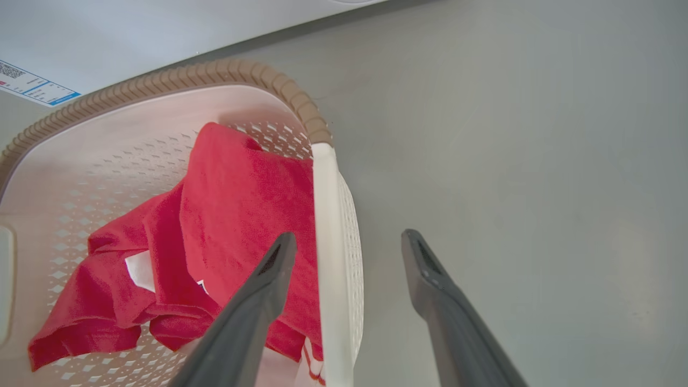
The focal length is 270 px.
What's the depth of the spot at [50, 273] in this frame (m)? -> 0.196 m
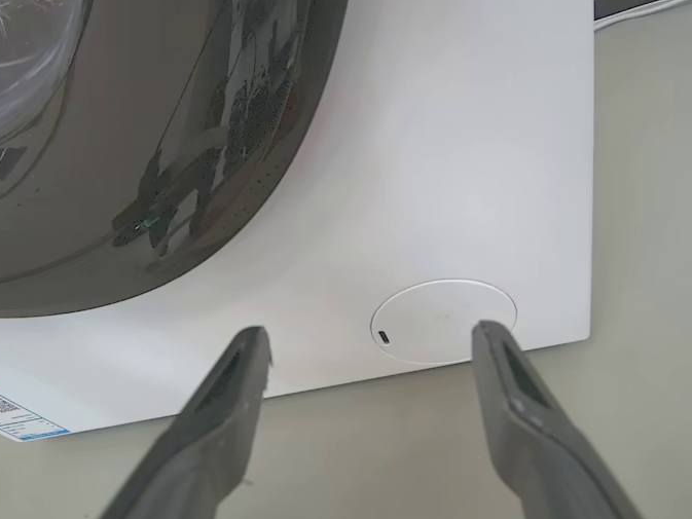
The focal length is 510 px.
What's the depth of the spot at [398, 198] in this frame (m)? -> 0.300 m
